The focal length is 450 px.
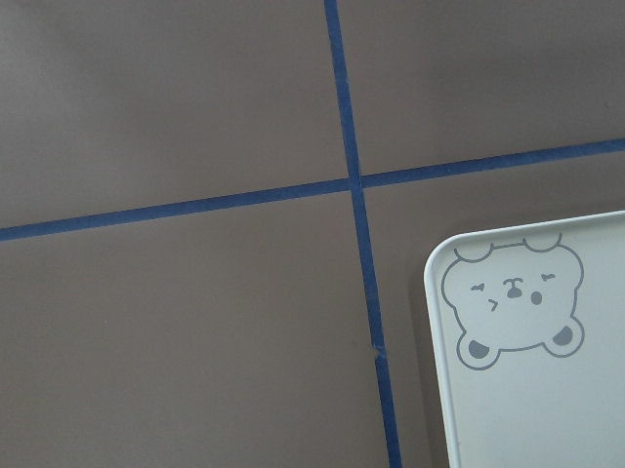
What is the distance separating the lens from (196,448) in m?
0.365

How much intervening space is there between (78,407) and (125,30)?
0.303 m

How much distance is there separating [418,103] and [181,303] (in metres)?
0.246

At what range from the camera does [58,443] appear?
0.366 m

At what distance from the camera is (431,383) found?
36.3cm

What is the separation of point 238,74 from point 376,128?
0.117 m

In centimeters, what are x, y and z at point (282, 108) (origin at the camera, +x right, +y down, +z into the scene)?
(-2.4, -10.1, 35.9)

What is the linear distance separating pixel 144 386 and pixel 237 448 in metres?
0.091

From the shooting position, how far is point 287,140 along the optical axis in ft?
1.179

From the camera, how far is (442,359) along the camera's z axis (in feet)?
1.167

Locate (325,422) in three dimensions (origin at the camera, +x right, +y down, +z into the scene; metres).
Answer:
(0.010, 0.149, 0.364)

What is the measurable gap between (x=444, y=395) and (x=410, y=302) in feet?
0.250

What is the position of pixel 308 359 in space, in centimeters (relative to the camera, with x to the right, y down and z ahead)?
(-0.4, 9.8, 36.3)

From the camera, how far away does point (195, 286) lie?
1.189 ft

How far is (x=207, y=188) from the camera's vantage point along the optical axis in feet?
1.184

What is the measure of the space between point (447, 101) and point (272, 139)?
0.141m

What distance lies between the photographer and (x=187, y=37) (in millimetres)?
358

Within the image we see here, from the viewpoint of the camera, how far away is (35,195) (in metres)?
0.362
